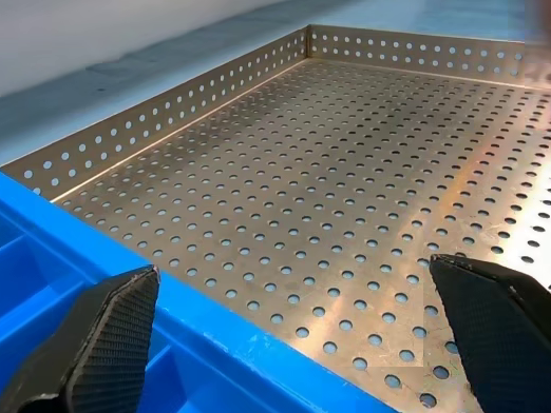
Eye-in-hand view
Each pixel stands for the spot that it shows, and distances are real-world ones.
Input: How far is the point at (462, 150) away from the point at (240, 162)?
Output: 170 millimetres
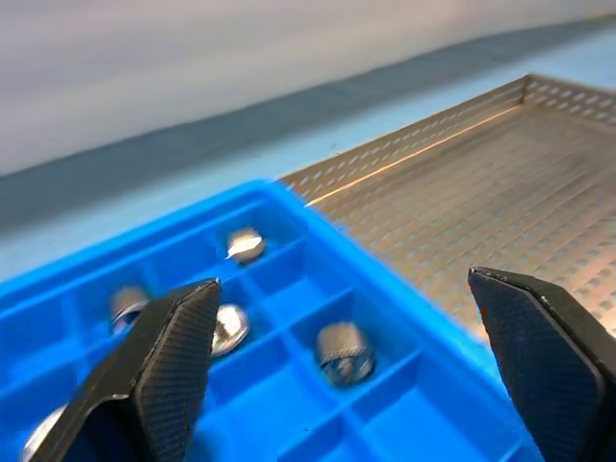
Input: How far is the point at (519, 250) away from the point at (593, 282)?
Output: 54 millimetres
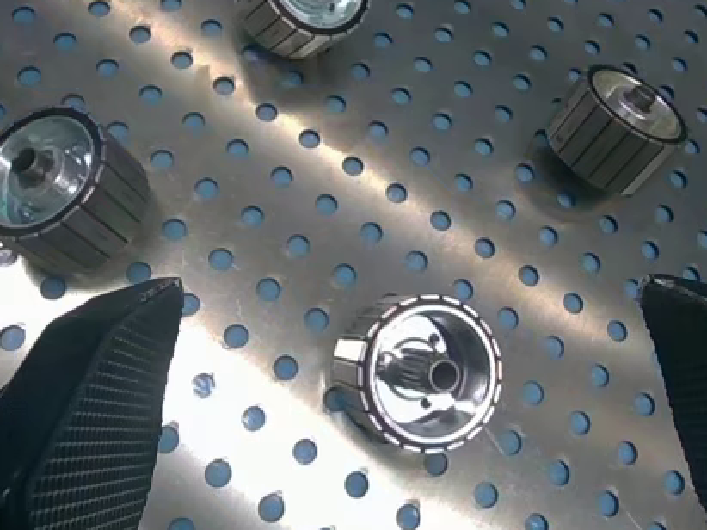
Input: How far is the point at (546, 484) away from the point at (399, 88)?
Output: 132 millimetres
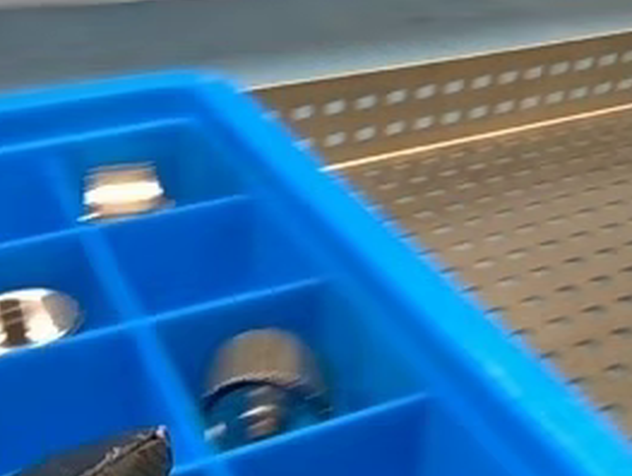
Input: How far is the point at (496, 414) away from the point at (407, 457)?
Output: 36 millimetres
